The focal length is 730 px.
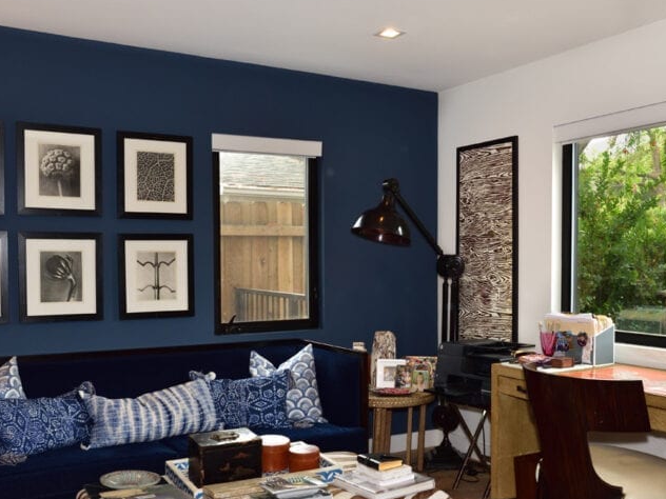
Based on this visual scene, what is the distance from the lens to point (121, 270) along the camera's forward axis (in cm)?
394

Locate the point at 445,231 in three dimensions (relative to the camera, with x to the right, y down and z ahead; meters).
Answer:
(0.77, -0.12, 5.02)

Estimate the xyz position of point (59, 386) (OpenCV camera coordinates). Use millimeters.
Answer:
(-1342, 676, 3534)

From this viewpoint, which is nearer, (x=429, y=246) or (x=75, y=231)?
(x=75, y=231)

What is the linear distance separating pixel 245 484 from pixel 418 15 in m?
2.31

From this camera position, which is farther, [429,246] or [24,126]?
[429,246]

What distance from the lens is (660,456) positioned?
11.7ft

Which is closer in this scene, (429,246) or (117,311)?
(117,311)

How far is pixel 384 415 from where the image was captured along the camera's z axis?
4.25 m

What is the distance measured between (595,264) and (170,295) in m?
2.38

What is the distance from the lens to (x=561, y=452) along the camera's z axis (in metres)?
2.76

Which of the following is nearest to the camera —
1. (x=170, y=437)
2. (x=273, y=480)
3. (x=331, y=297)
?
(x=273, y=480)

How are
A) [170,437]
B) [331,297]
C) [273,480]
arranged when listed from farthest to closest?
[331,297] > [170,437] > [273,480]

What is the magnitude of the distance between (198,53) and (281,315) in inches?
63.5

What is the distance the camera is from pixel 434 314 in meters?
5.08

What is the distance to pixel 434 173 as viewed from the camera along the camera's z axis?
16.6ft

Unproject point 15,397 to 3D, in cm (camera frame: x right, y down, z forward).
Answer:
(-146, 68, 330)

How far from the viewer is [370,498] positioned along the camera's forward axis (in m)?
2.51

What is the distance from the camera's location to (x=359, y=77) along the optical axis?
470 cm

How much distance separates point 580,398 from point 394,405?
1452 millimetres

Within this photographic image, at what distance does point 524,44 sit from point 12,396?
314 cm

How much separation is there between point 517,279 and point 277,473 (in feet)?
7.48

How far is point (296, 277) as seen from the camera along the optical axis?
460 centimetres
